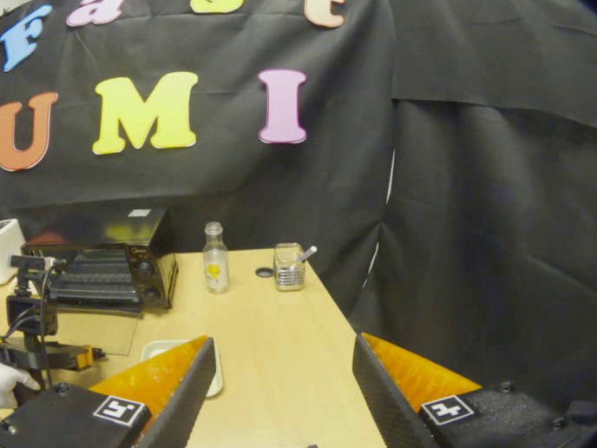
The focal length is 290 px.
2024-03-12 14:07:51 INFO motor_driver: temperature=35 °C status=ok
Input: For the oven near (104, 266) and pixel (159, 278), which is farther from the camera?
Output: The oven near (104, 266)
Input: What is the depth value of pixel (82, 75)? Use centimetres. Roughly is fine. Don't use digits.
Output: Fifty-seven centimetres
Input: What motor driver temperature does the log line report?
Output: The log line reports a motor driver temperature of 35 °C.
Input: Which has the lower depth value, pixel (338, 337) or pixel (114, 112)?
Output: Pixel (338, 337)
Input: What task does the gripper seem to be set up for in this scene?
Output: It seems to be getting ready to pick up or move something on the table, though it isn't holding anything yet.
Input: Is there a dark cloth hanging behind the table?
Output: Yes, a dark cloth hangs there.
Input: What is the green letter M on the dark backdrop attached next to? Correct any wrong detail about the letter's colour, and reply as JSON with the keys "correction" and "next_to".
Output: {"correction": "The letter M is yellow, not green", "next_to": "the letters U and I"}
